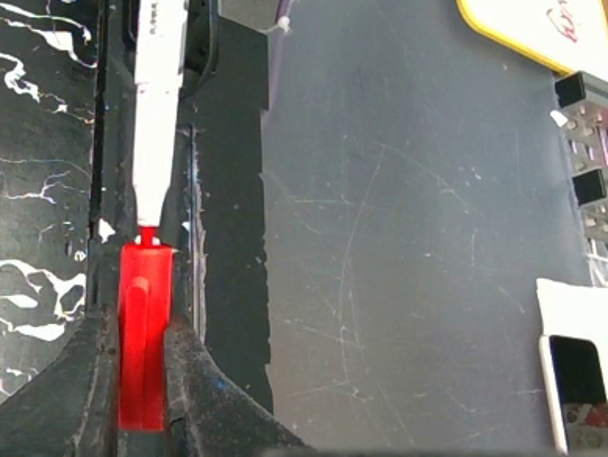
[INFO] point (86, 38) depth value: 41 cm
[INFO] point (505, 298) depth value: 61 cm
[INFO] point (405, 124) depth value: 59 cm
